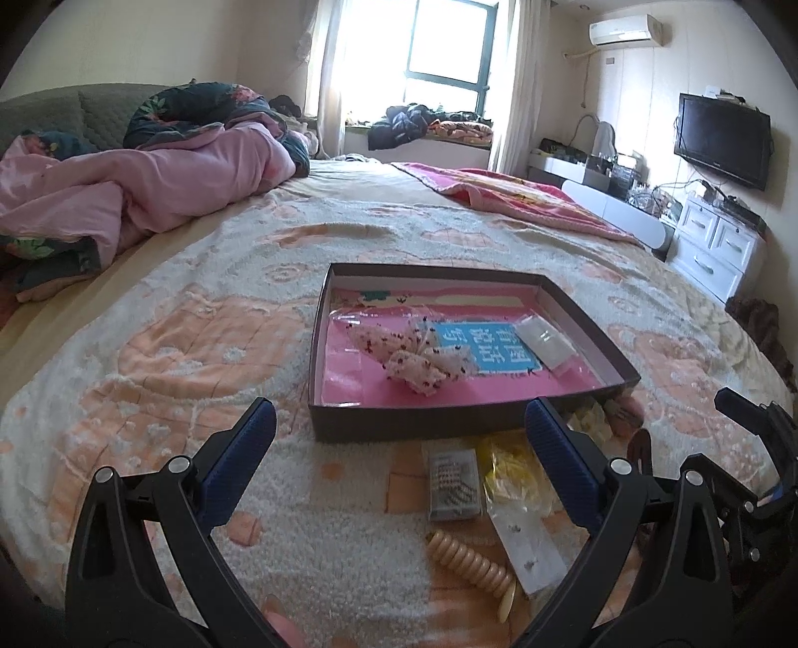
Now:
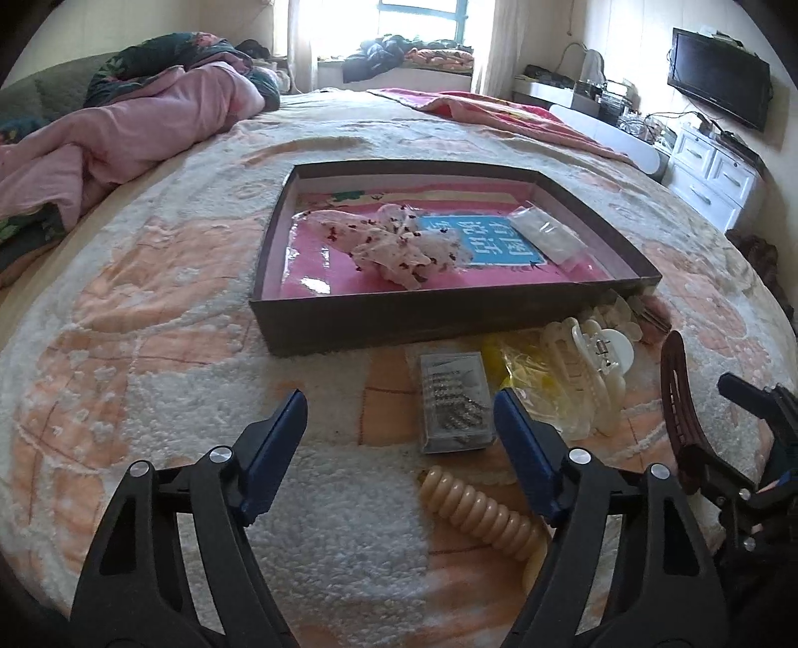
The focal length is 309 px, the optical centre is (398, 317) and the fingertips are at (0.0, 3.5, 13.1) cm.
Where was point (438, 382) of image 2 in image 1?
[442, 471]
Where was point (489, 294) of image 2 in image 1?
[487, 409]
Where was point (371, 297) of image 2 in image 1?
[400, 410]
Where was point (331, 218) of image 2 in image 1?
[367, 330]
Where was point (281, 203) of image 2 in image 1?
[321, 306]
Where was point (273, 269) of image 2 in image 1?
[319, 372]
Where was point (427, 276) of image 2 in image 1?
[442, 384]
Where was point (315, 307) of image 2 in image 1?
[359, 414]
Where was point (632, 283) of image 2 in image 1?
[610, 389]
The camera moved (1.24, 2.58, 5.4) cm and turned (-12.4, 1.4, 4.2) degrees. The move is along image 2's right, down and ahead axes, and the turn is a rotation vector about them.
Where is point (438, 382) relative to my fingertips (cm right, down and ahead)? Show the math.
In image 1: (442, 471)
Lens distortion: too large to triangulate
Estimated depth: about 12.9 cm
Right of the camera = (x - centre x) * depth / focal length = (438 - 398) * 12.9 / 309 = 1.7 cm
Down from the camera = (y - centre y) * depth / focal length = (382 - 317) * 12.9 / 309 = 2.7 cm
Offset = (right, down, depth) - fingertips = (1.7, 2.7, 12.9) - (0.0, 3.5, 13.1) = (1.7, -0.8, -0.2) cm
Is that point where the fingertips would close? yes
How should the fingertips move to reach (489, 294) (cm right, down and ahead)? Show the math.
In image 1: (487, 409)
Lens distortion: too large to triangulate
Estimated depth: about 15.3 cm
Right of the camera: about 4.7 cm
Down from the camera: about -1.2 cm
Offset = (right, down, depth) - fingertips = (4.7, -1.2, 15.3) - (0.0, 3.5, 13.1) = (4.7, -4.7, 2.2) cm
Is that point where the fingertips would close? no
